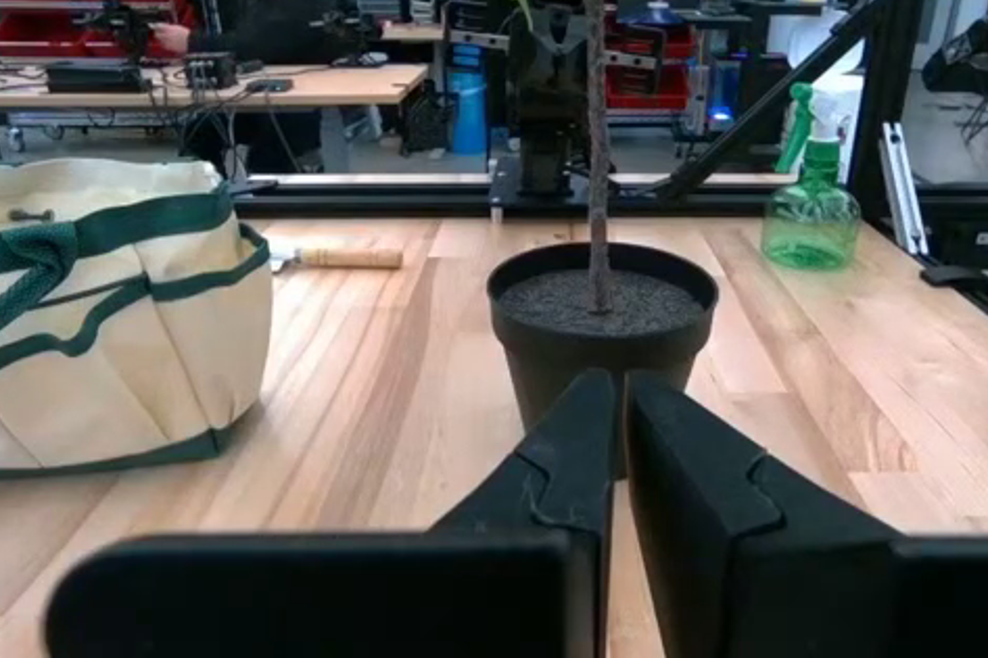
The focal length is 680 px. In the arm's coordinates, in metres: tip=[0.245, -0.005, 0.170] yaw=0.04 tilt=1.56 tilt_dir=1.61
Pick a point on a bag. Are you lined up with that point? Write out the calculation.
Bag: at (78, 268)
Where the gripper would land if it went straight down: below the picture
Error right in the picture: about -0.236 m
Error up in the picture: about 0.201 m
Picture right, in the arm's axes = (cos(yaw), sin(yaw)) = (cos(0.04), sin(0.04)) = (0.999, 0.040)
Picture up, in the arm's axes = (-sin(yaw), cos(yaw)) = (-0.040, 0.999)
Move = error right * picture right + error up * picture up = -0.236 * (0.999, 0.040) + 0.201 * (-0.040, 0.999) = (-0.244, 0.191) m
New position = tip + move = (0.245, -0.005) + (-0.244, 0.191) = (0.001, 0.186) m
Distance to move = sqrt((-0.244)^2 + 0.191^2) = 0.310 m
Lined up (within 0.02 m)? 0.310 >= 0.02, so no
